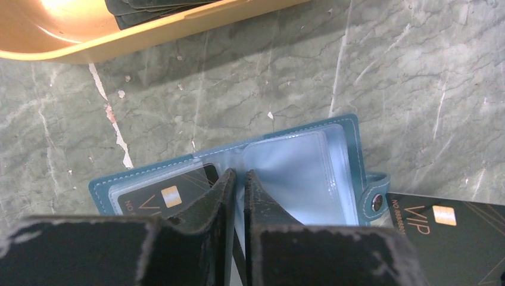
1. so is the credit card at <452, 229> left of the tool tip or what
no
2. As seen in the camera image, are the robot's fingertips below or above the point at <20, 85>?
below
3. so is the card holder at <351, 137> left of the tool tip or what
no
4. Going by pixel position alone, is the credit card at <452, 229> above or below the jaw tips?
below
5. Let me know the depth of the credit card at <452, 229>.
12.6cm
